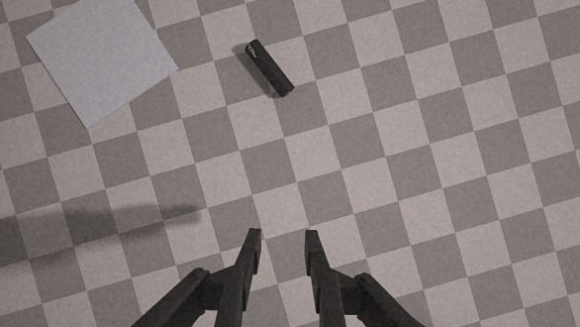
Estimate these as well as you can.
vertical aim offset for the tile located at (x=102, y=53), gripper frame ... up by 12.1 cm
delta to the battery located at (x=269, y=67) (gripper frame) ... left by 1.2 cm / up by 10.7 cm / forward by 8.9 cm
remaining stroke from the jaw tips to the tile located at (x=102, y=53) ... 10.1 cm
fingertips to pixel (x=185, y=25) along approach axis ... 11.0 cm
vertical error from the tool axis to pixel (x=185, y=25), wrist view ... up by 14.4 cm
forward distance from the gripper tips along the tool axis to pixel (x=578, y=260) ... 7.5 cm
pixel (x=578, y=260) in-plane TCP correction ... right by 25.6 cm / down by 5.5 cm
